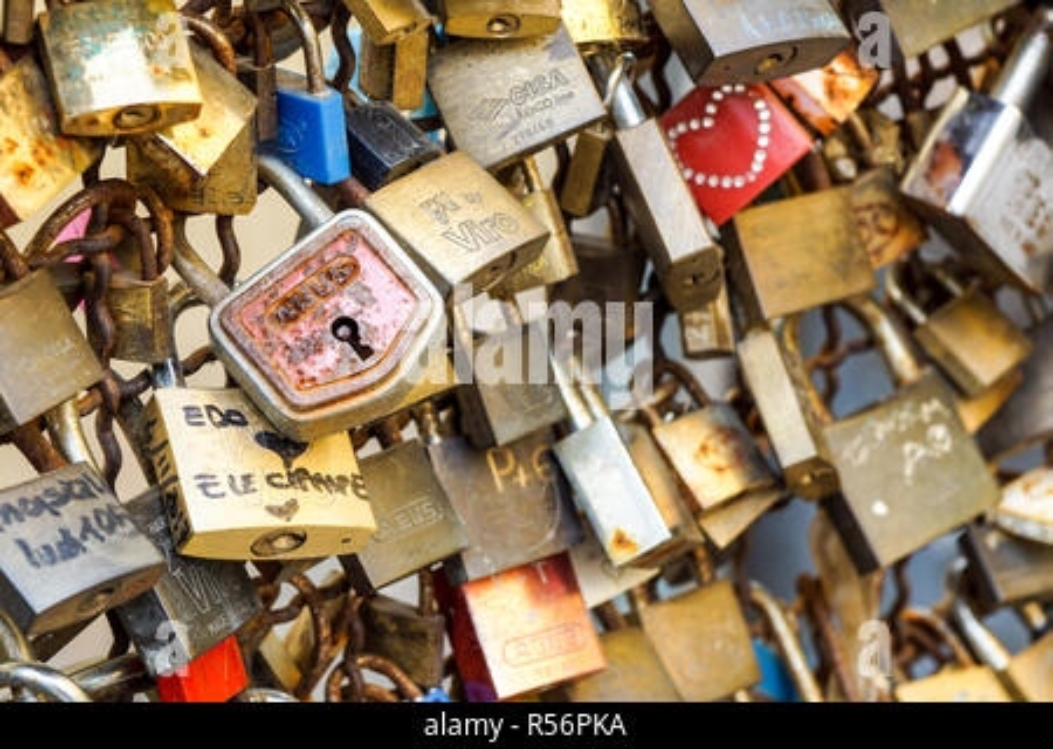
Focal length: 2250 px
What is the distance between the padlock at (328, 321) and the red padlock with heart at (733, 143), measured point to point?
a) 60 millimetres
b) 37 millimetres
c) 157 millimetres
d) 97 millimetres
-> c) 157 millimetres
what is distance of pixel (911, 490) to the camera
a) 642 millimetres
b) 150 millimetres
c) 311 millimetres
-> a) 642 millimetres
Compute the depth of the brass padlock at (902, 457) in camera coordinates.
a) 236 millimetres
b) 643 millimetres
c) 390 millimetres
-> b) 643 millimetres
If you measured from the camera, would the padlock at (328, 321) or the red padlock with heart at (733, 143) be closer?
a) the padlock
b) the red padlock with heart
-> a) the padlock
Estimate how far from the lens the lock body at (251, 483) is.
a) 500 millimetres
b) 914 millimetres
c) 1670 millimetres
-> a) 500 millimetres
Which lies at a shorter distance from the camera: pixel (1023, 349) or pixel (71, 378)?
a) pixel (71, 378)
b) pixel (1023, 349)
-> a) pixel (71, 378)
camera to pixel (342, 518) distance pls
a) 509 millimetres
b) 289 millimetres
c) 164 millimetres
-> a) 509 millimetres
Tell me how far it is between the brass padlock at (902, 457) and the lock body at (251, 483).
a) 220 millimetres
b) 140 millimetres
-> a) 220 millimetres
